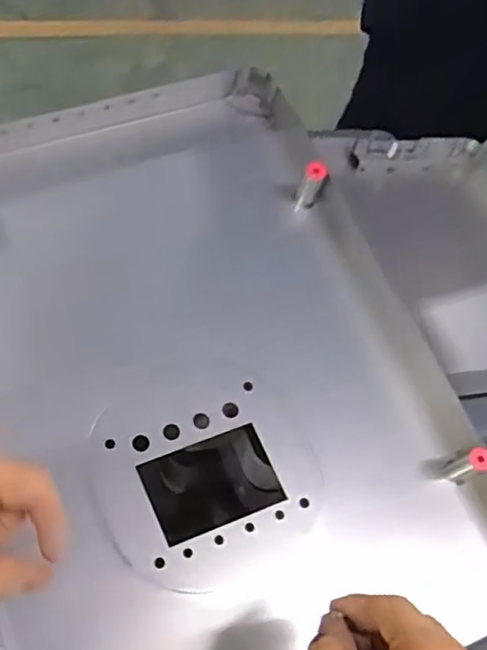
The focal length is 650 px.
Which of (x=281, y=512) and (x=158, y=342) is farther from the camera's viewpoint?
(x=158, y=342)

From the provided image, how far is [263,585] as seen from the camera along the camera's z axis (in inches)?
15.32

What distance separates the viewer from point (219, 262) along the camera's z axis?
1.677 ft

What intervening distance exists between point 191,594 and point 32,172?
34.1 cm

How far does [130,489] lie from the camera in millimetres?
404

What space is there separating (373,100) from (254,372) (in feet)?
2.219

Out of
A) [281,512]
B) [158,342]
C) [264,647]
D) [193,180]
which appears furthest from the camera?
[193,180]

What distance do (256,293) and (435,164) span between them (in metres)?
0.437

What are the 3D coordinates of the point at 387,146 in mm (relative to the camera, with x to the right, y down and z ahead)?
(157, -191, 802)

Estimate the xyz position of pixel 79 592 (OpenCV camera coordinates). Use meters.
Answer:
(-0.100, 0.163, 0.368)

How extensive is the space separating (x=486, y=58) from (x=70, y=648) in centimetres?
86.3

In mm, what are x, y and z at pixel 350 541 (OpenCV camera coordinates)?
(71, 141, 416)

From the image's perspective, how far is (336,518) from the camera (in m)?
0.422

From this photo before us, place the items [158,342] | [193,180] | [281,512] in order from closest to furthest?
1. [281,512]
2. [158,342]
3. [193,180]

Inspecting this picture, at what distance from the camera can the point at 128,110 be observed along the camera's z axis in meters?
0.534

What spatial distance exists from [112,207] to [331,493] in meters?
0.266

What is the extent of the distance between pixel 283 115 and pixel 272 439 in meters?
0.281

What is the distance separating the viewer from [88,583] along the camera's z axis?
1.222ft

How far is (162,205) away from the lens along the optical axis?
0.517 metres

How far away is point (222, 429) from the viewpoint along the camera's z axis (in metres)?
0.437

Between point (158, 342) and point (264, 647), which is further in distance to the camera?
point (158, 342)

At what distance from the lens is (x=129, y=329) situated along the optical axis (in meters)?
0.478
